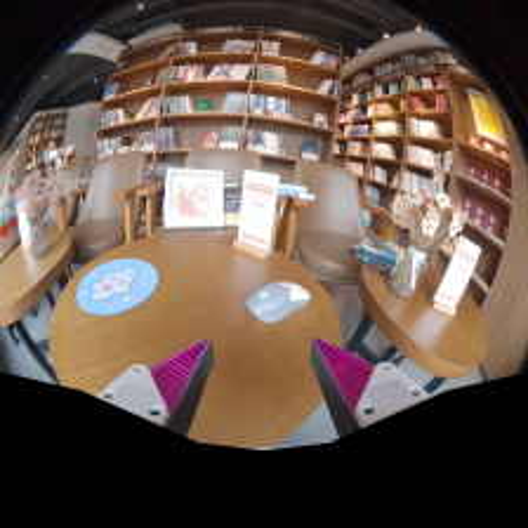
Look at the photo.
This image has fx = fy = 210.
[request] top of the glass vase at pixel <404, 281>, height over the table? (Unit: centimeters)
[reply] 13.9cm
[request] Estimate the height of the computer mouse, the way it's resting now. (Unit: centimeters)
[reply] 3.8cm
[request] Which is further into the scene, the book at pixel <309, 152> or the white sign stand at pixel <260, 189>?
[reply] the book
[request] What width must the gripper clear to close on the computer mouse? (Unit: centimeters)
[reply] 6.3cm
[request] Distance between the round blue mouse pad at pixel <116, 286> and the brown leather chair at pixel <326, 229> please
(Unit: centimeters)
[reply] 107.1cm
